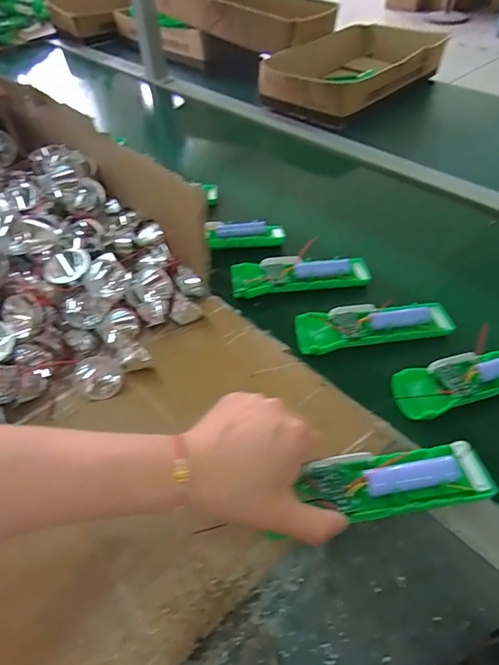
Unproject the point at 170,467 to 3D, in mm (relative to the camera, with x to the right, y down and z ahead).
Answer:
(-44, 76, 252)

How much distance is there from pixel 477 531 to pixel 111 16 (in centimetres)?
126.0

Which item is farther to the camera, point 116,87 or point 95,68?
point 116,87

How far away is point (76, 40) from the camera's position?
112.3 cm

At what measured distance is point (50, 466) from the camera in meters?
0.246

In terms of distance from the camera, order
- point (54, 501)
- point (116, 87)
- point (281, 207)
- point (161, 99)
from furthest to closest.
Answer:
point (116, 87) → point (161, 99) → point (281, 207) → point (54, 501)

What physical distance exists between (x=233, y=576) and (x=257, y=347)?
215 mm

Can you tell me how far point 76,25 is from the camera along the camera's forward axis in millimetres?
1070

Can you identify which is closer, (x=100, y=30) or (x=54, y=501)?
(x=54, y=501)

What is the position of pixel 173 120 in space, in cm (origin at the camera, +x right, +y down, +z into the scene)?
(-18.3, -50.9, 107.2)

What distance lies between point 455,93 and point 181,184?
0.689m

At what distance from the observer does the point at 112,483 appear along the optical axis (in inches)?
9.78

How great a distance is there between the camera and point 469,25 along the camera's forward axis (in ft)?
6.647

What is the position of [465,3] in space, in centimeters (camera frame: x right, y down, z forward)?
(98.6, -149.8, 203.2)

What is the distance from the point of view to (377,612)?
307 millimetres

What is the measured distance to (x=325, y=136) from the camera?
800mm

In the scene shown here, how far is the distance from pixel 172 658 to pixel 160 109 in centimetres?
107.9

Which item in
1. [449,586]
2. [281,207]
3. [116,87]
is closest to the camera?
[449,586]

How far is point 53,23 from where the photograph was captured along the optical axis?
1104 millimetres

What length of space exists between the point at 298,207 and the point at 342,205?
114 mm

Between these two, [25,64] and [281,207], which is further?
[25,64]

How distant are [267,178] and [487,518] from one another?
0.768 meters

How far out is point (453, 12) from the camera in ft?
6.682
